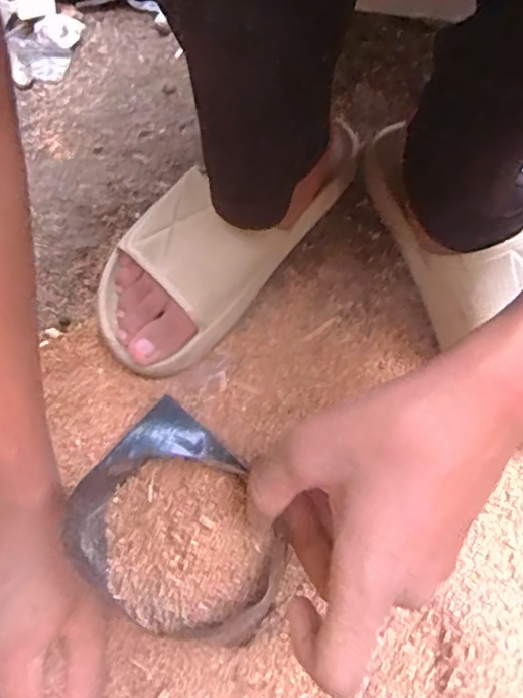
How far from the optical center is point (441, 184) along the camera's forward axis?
42.6 cm

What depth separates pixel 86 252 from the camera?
1.597ft

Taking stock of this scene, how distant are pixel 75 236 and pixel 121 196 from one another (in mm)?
55

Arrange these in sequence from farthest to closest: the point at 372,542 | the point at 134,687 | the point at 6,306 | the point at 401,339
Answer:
the point at 401,339
the point at 134,687
the point at 6,306
the point at 372,542

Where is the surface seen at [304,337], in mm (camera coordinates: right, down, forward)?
(34, -9, 465)

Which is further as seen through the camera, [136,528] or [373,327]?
[373,327]

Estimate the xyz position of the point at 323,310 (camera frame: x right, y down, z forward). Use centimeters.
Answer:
(5.0, -3.1, 47.6)

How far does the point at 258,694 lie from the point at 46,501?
15.9 centimetres

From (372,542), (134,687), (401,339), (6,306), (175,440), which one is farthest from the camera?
(401,339)

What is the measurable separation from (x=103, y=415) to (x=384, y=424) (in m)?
0.255

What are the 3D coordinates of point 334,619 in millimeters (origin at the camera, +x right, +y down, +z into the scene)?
(28, 106, 234)

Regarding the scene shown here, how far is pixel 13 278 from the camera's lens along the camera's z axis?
295 millimetres

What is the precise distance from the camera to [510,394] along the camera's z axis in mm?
230

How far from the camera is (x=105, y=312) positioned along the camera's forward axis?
0.437 m

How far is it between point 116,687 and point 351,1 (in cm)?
40.9

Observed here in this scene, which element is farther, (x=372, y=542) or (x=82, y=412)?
(x=82, y=412)

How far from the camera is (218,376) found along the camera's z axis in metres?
0.440

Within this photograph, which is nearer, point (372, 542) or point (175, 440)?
point (372, 542)

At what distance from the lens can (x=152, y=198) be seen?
1.684 feet

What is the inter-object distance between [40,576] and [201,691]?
0.110 metres

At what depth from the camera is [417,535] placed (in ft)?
0.756

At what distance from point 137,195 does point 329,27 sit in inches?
9.47

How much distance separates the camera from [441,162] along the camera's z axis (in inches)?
16.71
